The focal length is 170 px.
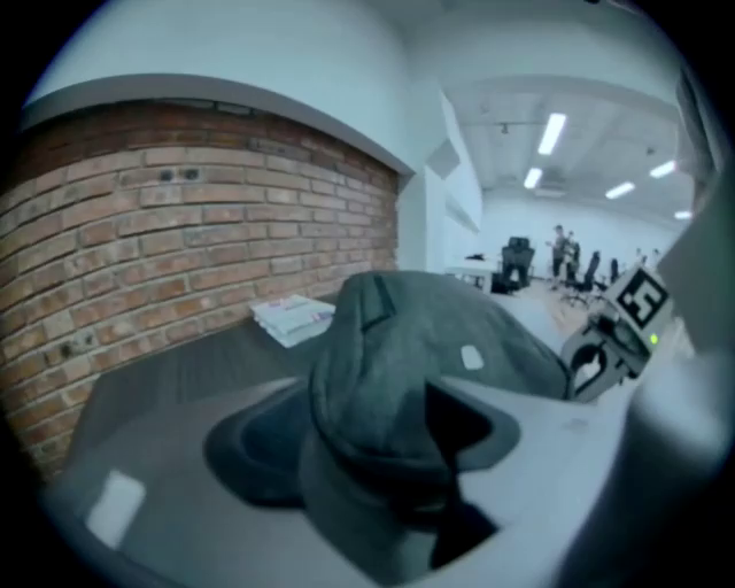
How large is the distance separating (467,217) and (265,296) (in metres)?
3.158

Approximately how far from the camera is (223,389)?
0.213 m

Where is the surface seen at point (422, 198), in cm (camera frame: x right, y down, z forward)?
(32.8, -59.6, 93.7)

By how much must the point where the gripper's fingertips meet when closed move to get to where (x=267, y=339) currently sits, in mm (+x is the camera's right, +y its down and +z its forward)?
(-245, 48, 257)

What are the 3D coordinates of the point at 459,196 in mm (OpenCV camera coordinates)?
(1129, -1221, 1799)

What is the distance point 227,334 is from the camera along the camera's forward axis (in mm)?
379

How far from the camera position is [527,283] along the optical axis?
2009mm

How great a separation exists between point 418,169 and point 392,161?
0.756 feet

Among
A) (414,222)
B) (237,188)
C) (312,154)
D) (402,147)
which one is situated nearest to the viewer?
(237,188)

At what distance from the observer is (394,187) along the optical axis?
3.210 ft

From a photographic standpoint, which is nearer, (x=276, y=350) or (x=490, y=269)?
(x=276, y=350)

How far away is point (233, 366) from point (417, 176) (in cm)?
122.2

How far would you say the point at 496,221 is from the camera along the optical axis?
12.817 ft

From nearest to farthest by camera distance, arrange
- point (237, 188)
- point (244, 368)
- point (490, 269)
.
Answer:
point (244, 368), point (237, 188), point (490, 269)

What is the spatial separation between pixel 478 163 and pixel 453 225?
251.6 cm

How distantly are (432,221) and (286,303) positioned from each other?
99.1cm

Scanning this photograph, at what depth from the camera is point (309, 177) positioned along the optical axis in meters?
0.550

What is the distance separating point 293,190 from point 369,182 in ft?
1.469

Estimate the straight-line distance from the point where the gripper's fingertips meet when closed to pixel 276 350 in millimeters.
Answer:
301

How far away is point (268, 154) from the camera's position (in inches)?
16.30

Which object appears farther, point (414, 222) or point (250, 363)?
point (414, 222)

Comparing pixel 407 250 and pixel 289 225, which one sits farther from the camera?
pixel 407 250

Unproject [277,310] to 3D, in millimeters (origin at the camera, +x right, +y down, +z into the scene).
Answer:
(-254, 41, 451)

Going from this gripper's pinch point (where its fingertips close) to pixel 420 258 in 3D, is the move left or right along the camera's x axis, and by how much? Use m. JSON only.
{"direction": "right", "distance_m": 0.326}

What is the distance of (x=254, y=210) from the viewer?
1.426ft

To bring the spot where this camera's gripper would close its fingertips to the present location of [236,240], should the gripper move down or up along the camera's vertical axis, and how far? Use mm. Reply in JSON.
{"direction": "up", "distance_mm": 213}

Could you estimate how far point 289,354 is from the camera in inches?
12.59
